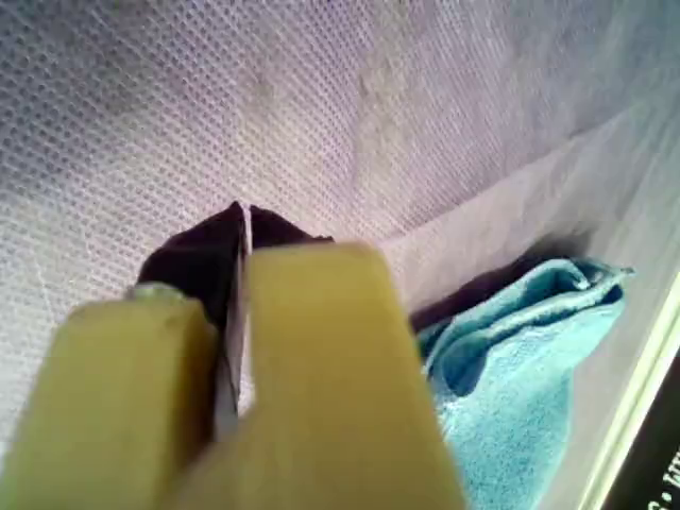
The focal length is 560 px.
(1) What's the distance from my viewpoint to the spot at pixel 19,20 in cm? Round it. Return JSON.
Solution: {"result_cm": 8}
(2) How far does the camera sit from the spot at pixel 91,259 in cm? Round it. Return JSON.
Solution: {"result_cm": 10}
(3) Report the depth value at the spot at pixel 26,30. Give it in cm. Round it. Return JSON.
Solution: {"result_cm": 8}
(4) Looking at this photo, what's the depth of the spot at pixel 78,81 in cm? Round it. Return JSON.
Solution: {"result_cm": 8}
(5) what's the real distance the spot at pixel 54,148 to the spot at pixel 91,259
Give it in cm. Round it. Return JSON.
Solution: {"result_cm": 2}
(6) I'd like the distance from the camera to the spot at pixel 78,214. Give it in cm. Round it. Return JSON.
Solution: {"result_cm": 9}
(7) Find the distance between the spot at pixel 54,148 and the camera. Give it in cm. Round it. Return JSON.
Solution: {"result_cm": 9}
